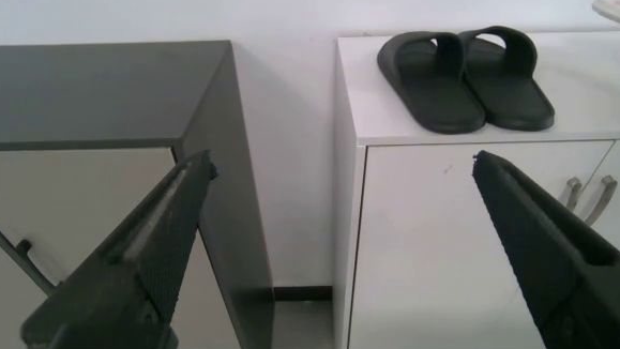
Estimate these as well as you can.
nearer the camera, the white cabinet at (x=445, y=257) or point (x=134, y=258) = point (x=134, y=258)
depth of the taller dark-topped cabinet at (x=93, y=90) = 34.2 centimetres
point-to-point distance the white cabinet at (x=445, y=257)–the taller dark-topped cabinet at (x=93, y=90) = 40.3 centimetres
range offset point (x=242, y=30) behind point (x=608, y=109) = 14.9 centimetres
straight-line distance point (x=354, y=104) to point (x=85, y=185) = 24.3 centimetres
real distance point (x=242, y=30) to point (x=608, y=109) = 40.2 centimetres
